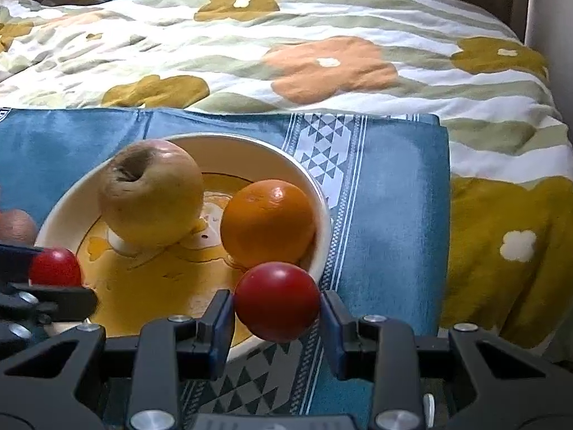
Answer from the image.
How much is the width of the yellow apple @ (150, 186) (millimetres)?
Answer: About 69 mm.
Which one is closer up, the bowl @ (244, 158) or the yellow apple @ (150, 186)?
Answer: The yellow apple.
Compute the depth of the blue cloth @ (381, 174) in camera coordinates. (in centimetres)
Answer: About 32.2 cm.
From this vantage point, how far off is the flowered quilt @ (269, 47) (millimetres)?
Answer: About 930 mm.
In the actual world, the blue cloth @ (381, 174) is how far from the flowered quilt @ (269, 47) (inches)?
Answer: About 27.6 in.
